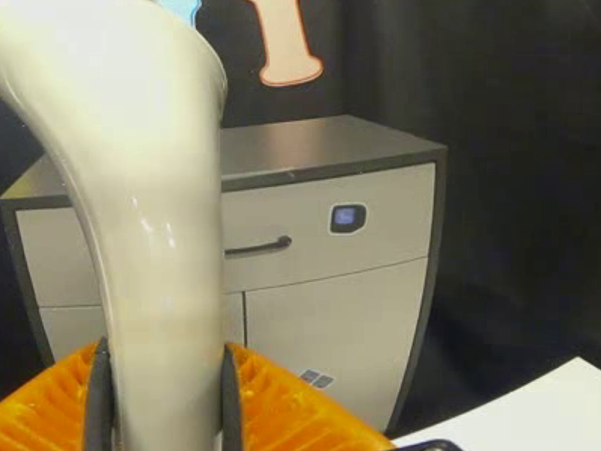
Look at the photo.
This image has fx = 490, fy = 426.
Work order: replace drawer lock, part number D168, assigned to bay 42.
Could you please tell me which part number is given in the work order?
The part number given is D168.
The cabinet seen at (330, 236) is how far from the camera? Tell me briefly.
The camera is 0.594m from the cabinet seen at (330, 236).
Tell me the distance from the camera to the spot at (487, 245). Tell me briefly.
Maybe 0.920m.
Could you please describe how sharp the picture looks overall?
The picture looks somewhat soft, with little fine detail.
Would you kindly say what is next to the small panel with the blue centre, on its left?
A dark drawer handle is to the left of the panel.
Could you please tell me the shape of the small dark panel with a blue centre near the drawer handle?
Square with rounded corners
